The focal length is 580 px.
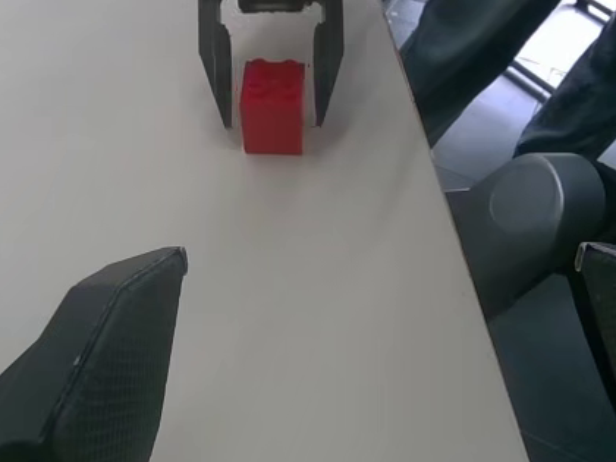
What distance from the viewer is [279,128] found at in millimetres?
304

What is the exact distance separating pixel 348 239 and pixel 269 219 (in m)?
0.042

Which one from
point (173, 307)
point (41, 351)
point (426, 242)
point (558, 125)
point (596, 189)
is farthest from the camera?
point (558, 125)

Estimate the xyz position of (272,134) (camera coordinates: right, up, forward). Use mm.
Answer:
(-19, 52, 308)

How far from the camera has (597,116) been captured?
0.855m

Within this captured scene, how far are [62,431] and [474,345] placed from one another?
0.749 ft

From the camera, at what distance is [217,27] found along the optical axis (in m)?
0.302

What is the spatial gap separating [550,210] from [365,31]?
193 mm

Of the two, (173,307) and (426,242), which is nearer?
(173,307)

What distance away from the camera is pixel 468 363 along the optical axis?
0.840 feet

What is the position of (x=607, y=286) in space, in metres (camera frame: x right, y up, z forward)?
(0.047, -0.009, 0.089)

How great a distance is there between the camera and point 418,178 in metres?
0.312

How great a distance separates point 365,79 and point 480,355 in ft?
0.588

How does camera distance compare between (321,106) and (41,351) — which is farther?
(321,106)

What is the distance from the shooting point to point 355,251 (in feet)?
0.942

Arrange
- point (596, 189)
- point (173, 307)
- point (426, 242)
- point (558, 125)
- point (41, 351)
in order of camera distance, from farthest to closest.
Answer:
point (558, 125)
point (596, 189)
point (426, 242)
point (173, 307)
point (41, 351)

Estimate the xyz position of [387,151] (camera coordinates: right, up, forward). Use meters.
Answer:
(0.045, 0.044, 0.322)

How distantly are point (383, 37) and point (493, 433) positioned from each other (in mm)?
250

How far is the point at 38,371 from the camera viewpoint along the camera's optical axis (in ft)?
0.208

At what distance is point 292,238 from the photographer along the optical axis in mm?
291

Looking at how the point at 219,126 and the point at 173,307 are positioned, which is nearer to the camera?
the point at 173,307

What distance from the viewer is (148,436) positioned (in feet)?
0.266

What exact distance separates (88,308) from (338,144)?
0.859 ft
